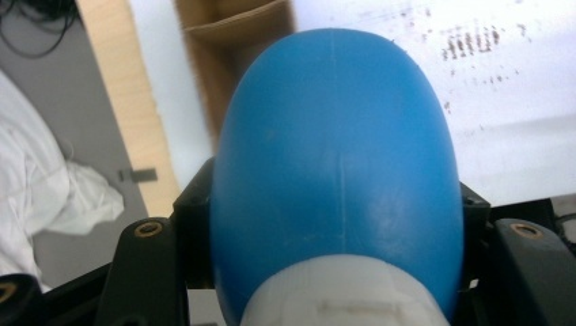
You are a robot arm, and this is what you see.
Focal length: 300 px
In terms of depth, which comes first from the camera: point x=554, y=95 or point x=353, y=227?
Point x=353, y=227
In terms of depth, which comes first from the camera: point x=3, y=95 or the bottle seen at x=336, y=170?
The bottle seen at x=336, y=170
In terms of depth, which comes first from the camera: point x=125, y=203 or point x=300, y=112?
Point x=300, y=112
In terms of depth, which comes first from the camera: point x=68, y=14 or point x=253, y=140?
Point x=253, y=140
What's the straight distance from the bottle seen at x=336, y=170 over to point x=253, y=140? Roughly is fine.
About 0.02 m
